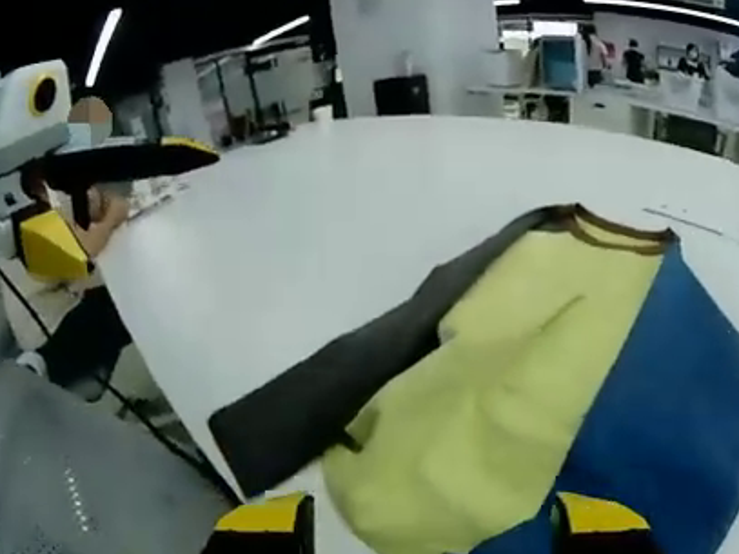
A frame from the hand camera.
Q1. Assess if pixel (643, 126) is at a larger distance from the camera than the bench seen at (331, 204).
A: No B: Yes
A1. B

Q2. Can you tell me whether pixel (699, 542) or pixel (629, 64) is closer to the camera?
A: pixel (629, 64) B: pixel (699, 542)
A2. B

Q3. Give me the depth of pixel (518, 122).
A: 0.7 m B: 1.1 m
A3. B

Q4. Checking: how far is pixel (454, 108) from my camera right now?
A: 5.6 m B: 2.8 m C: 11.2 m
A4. B

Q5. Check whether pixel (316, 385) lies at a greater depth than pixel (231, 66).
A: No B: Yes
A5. A

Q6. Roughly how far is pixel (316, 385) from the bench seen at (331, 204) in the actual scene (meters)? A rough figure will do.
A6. 0.4 m

